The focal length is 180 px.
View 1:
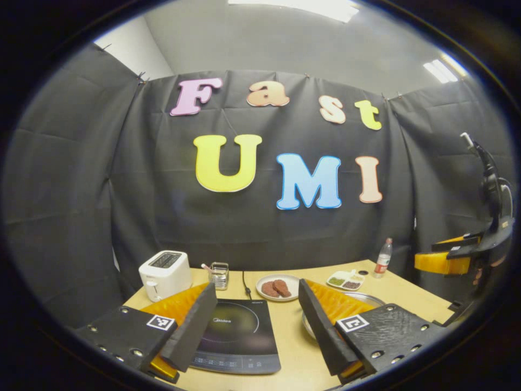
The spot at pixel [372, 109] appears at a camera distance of 97.7 centimetres.
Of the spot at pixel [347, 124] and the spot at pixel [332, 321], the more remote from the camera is the spot at pixel [347, 124].
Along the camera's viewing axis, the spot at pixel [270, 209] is 91.4 centimetres out.
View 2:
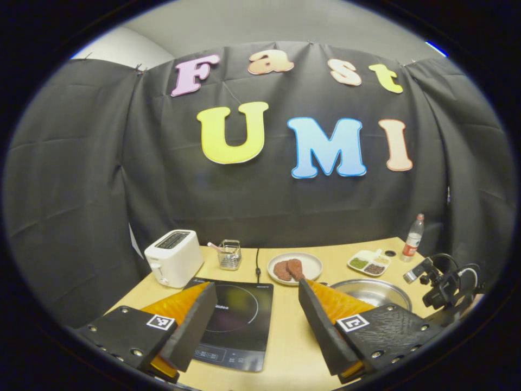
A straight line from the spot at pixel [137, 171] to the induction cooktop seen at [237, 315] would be 99.0 centimetres long.
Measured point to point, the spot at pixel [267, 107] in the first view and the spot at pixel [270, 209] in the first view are 68.1 centimetres apart.
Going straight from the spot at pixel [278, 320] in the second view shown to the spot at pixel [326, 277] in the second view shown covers 28.2 centimetres.
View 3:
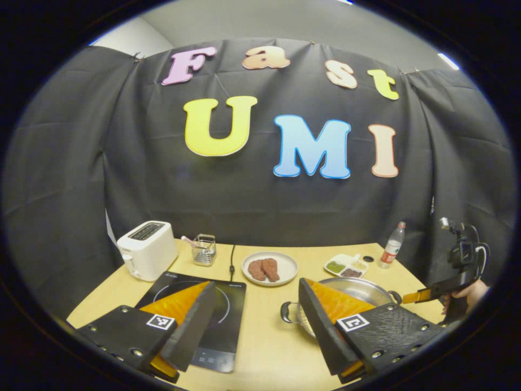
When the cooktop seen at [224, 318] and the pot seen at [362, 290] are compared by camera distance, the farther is the pot.
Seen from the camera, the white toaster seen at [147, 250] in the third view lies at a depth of 45.2 centimetres.
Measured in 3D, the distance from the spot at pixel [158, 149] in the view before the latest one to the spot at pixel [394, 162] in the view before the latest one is 131.5 centimetres.
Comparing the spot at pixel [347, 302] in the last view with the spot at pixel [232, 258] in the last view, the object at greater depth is the spot at pixel [232, 258] in the last view.
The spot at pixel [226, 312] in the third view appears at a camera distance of 34.5 centimetres.
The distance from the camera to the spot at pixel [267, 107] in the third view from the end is 91.8 centimetres.
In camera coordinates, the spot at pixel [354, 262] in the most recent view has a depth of 64.0 centimetres.
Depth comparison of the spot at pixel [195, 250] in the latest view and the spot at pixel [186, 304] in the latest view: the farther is the spot at pixel [195, 250] in the latest view.
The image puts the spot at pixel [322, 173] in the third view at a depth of 79.4 centimetres.
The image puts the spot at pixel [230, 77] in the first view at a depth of 90.1 centimetres.
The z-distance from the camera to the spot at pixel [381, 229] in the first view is 97.0 centimetres.
